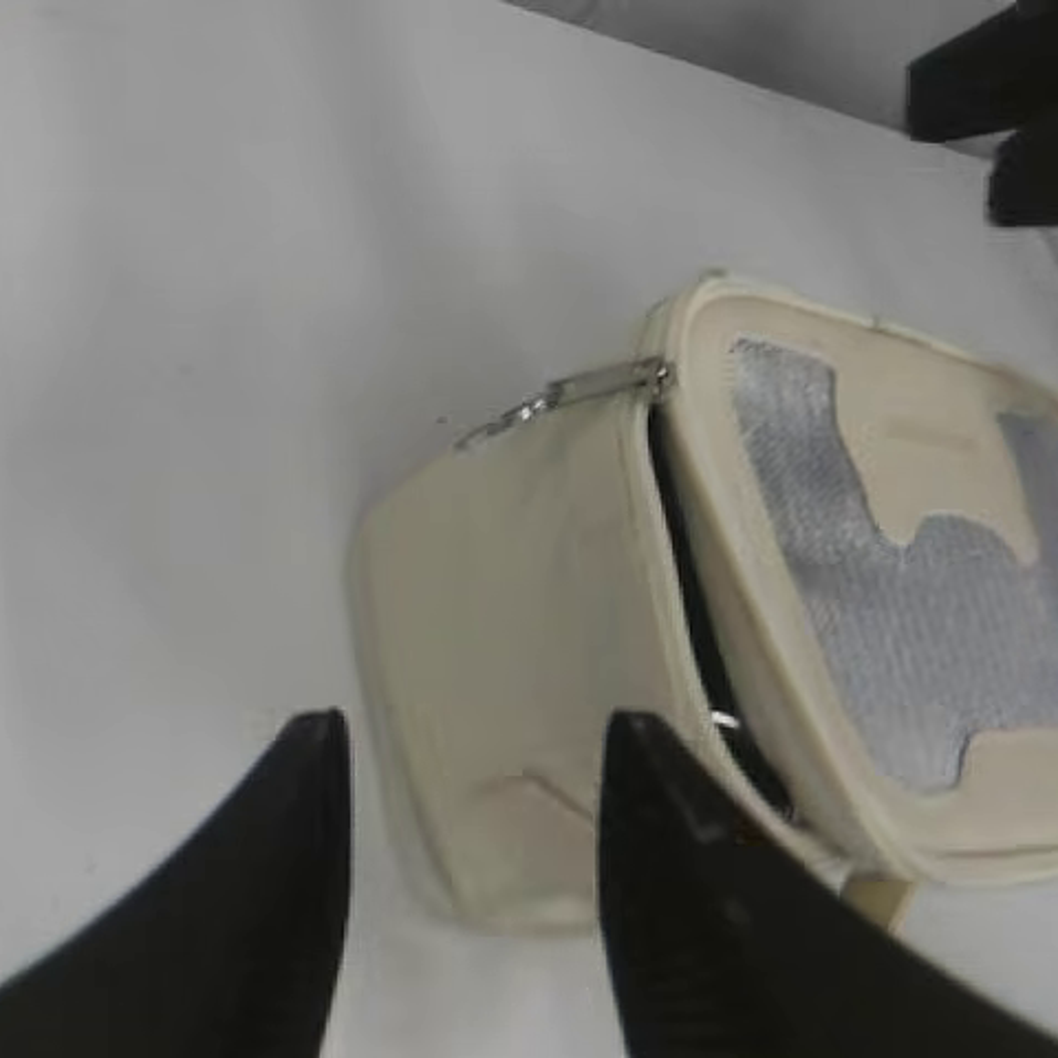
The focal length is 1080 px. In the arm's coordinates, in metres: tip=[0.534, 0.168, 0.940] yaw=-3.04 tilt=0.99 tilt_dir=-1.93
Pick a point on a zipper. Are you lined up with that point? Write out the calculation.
Zipper: at (662, 375)
Going straight down, the gripper lands at: (26, 939)
Offset right in the image ≈ 0.086 m
Offset up in the image ≈ 0.116 m
Image right, in the arm's axes = (cos(yaw), sin(yaw)) = (cos(-3.04), sin(-3.04)) = (-0.995, -0.101)
Image up, in the arm's axes = (-sin(yaw), cos(yaw)) = (0.101, -0.995)
Move = offset right · image right + offset up · image up = 0.086 · (-0.995, -0.101) + 0.116 · (0.101, -0.995) = (-0.074, -0.124) m
Goal = tip + move = (0.534, 0.168) + (-0.074, -0.124) = (0.460, 0.044) m
Length of the move = √((-0.074)² + (-0.124)²) = 0.144 m
Lined up (within 0.02 m)? 0.144 ≥ 0.02, so no
